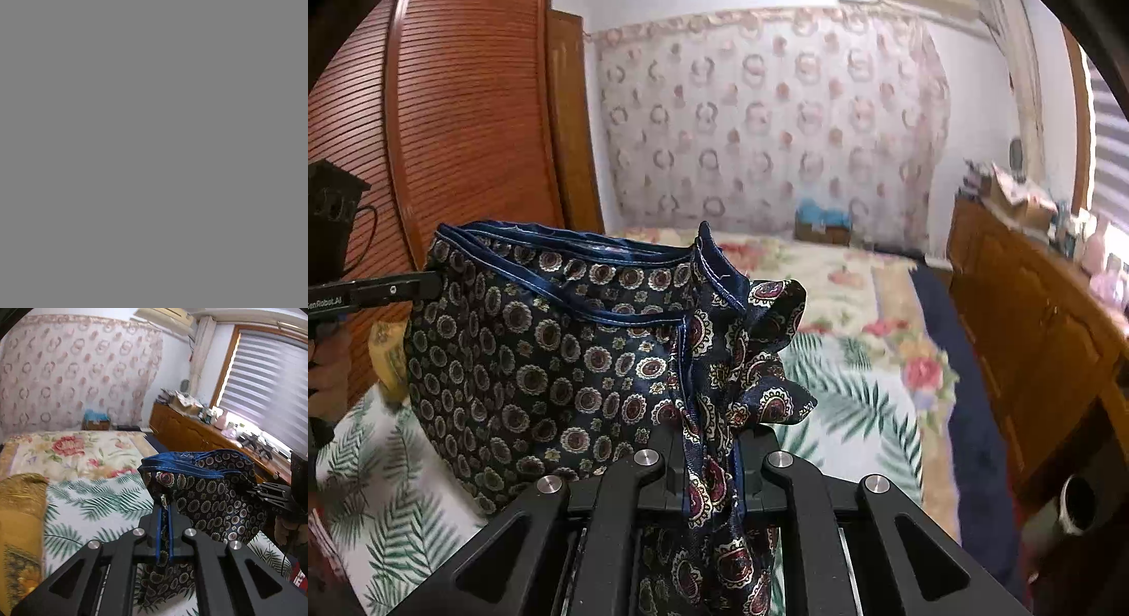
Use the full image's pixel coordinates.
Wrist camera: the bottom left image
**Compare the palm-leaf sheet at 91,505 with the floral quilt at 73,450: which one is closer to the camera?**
Pretty sure it's the palm-leaf sheet.

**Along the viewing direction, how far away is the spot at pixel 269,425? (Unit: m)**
Depth: 1.224m.

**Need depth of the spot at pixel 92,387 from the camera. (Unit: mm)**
Around 1582mm.

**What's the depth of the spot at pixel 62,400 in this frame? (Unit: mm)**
Around 1437mm.

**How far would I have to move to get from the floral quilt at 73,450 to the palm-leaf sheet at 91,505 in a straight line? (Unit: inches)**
Roughly 31.3in in a straight line.

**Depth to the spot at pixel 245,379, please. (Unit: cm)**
It's 136.6cm away.

